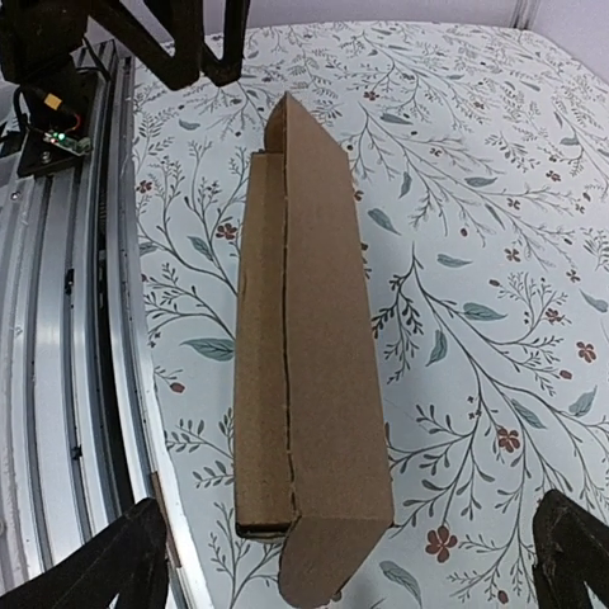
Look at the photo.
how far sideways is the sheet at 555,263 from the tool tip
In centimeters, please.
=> right by 17 cm
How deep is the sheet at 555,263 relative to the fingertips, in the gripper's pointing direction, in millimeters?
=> about 238 mm
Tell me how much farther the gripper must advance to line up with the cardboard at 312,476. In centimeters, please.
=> about 1 cm
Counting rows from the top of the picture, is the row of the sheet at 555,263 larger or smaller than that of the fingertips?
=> smaller
